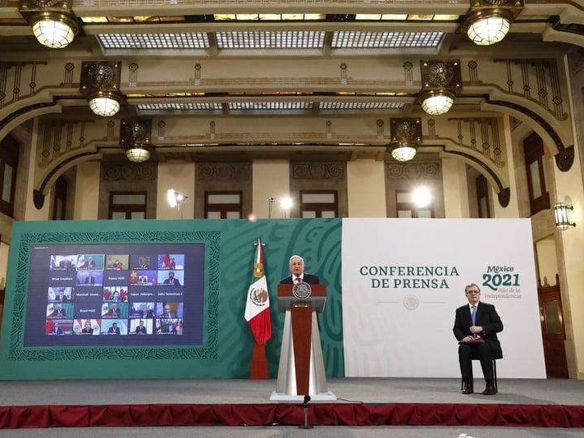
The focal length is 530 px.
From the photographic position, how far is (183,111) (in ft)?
37.3

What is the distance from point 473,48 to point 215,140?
5598 mm

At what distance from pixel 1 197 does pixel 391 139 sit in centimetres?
817

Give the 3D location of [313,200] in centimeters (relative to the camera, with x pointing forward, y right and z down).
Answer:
(1344, 55, -47)

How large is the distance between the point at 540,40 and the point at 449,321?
5077mm

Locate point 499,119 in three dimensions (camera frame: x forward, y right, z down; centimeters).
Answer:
(1191, 467, -225)

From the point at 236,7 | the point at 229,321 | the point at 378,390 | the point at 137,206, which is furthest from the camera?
the point at 137,206

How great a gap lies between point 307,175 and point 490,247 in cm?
605

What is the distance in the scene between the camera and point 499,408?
14.6 feet

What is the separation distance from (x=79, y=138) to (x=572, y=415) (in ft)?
35.3

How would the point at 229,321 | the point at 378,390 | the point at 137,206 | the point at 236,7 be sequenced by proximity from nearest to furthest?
the point at 378,390 → the point at 236,7 → the point at 229,321 → the point at 137,206

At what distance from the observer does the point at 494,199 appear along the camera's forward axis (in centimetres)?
1222

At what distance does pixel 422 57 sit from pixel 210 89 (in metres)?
3.78

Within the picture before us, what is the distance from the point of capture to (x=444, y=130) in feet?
38.7

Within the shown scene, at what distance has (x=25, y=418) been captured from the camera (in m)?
4.39

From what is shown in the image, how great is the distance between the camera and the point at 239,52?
9145mm

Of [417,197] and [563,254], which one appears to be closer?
[563,254]

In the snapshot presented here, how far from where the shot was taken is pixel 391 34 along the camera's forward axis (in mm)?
8670

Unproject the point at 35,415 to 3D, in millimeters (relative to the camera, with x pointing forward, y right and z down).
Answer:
(4391, -2156, 1652)

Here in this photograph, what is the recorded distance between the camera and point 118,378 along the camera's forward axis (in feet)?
26.3

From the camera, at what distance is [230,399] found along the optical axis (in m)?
4.99

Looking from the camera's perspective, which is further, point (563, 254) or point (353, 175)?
point (353, 175)

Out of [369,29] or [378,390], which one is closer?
[378,390]
